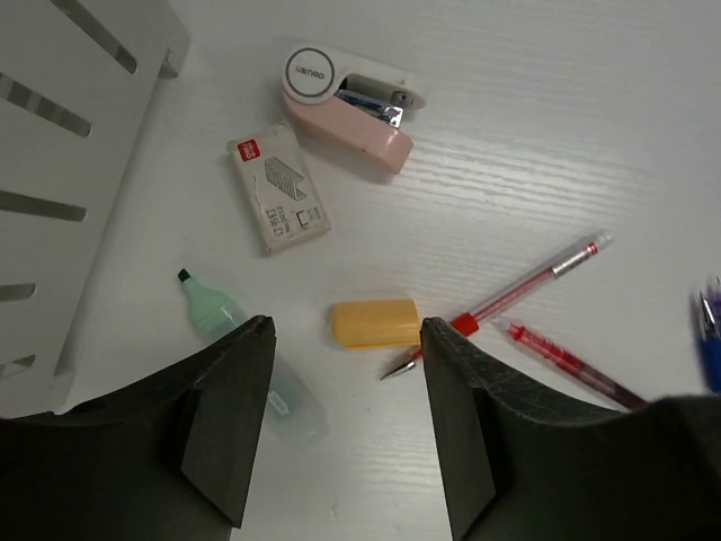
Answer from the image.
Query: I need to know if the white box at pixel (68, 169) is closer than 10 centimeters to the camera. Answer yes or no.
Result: No
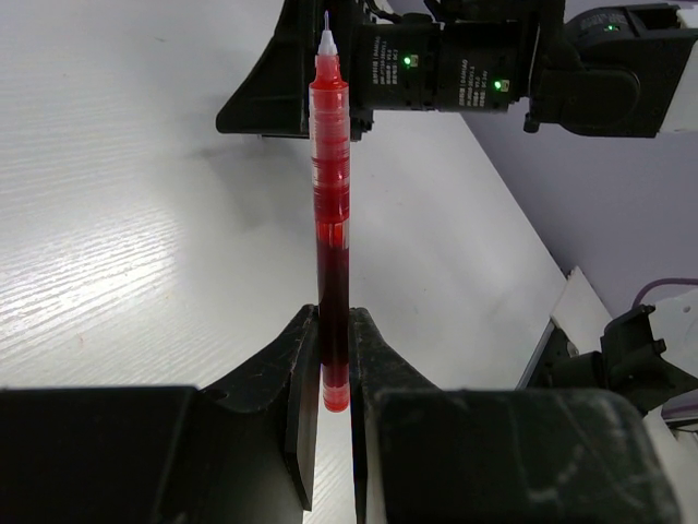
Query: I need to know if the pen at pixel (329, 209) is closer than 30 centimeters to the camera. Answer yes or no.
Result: Yes
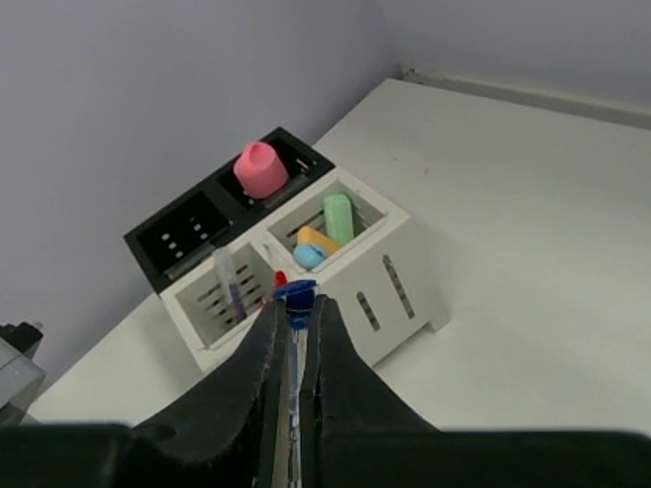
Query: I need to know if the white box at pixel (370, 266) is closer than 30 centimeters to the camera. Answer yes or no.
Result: No
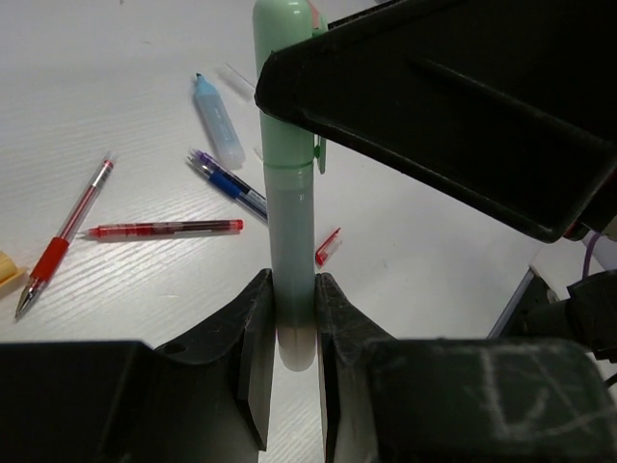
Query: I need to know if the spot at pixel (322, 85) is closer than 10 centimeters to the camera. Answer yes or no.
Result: Yes
